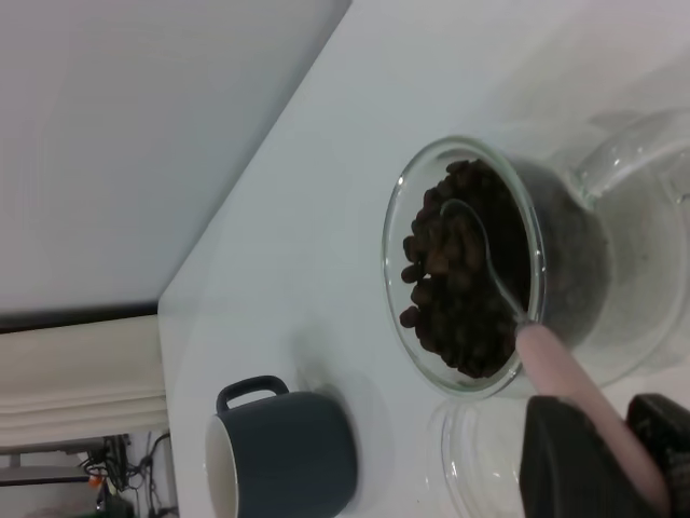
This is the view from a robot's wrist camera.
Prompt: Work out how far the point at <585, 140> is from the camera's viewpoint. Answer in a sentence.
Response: The point at <585, 140> lies at roughly 26.3 centimetres from the camera.

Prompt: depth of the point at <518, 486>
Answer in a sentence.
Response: The distance from the camera to the point at <518, 486> is 30.8 centimetres.

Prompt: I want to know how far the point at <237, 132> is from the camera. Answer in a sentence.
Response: The point at <237, 132> appears at a camera distance of 57.5 centimetres.

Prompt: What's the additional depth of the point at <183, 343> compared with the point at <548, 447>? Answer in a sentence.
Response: Measured from the camera, the point at <183, 343> sits behind the point at <548, 447> by 76.2 centimetres.

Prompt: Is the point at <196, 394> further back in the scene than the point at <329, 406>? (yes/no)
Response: Yes.

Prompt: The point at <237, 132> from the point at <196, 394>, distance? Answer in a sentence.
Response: The distance from the point at <237, 132> to the point at <196, 394> is 38.0 centimetres.

